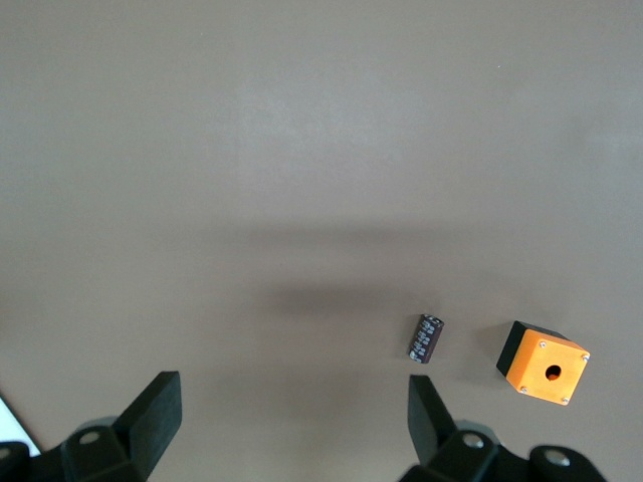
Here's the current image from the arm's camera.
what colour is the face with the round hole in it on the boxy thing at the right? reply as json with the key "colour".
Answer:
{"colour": "orange"}
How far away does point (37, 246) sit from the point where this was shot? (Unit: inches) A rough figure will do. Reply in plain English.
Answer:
The depth is 21 in.
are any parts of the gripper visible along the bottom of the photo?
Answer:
yes, two dark gripper fingers poke in at the bottom.
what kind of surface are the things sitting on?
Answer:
they're on a plain, smooth greyish surface.
